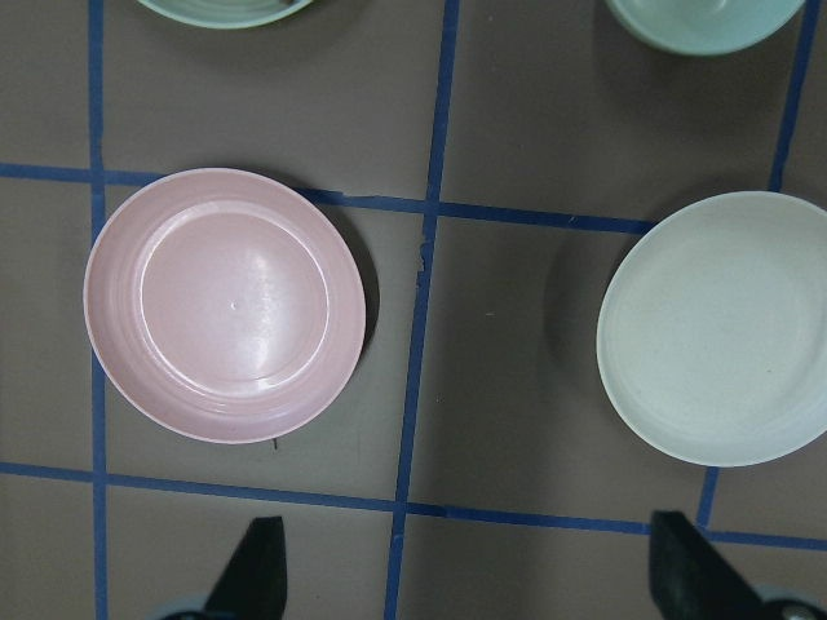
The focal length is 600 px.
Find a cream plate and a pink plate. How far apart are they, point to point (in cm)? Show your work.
Cream plate: pixel (716, 346), depth ≈ 44.7 cm
Pink plate: pixel (224, 304), depth ≈ 45.3 cm
Gap in the image plane ≈ 37.1 cm
Depth gap = 45.3 - 44.7 = 0.6 cm
Straight-line distance = √(gap in the image plane² + depth gap²) = √(37.1² + 0.6²) = 37.1 cm
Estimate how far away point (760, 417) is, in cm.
45.5
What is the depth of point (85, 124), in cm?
42.8
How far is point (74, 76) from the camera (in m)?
0.421
